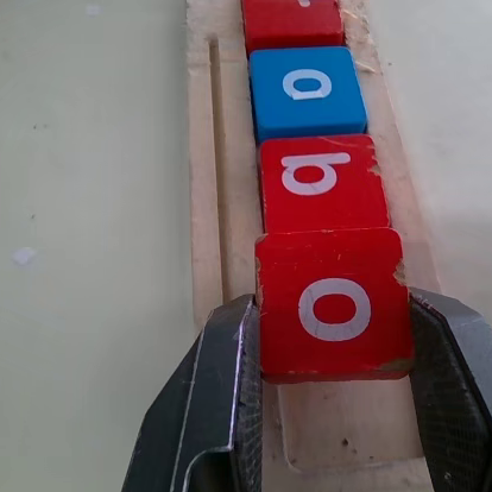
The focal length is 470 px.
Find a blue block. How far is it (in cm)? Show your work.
Location: (306, 88)
Edge pixels: (252, 97), (359, 87)
Span in the image = √((359 − 252)² + (97 − 87)²) = 107 px
Actual span ≈ 3.0 cm
Distance = focal length × actual span / span in the image = 470 × 3.0 / 107 = 13.2 cm
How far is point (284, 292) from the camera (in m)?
0.095
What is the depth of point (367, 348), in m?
0.090
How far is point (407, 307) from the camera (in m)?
0.092
